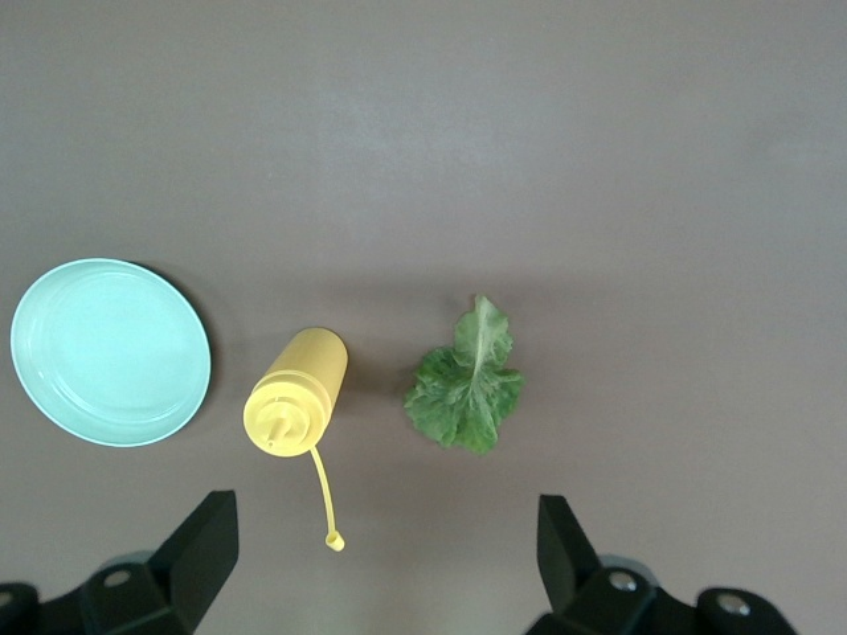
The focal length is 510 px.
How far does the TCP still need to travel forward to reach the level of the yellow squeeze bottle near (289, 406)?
Around 21.2 centimeters to go.
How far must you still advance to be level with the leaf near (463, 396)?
37.0 centimeters ahead.
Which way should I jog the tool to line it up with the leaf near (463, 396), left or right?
For the leaf near (463, 396), it's right.
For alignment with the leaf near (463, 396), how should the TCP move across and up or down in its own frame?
It's 5.3 centimeters right and 6.4 centimeters down in the gripper's frame.
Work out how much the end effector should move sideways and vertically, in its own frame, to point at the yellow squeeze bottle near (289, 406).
Move 8.9 centimeters left and 2.9 centimeters down.
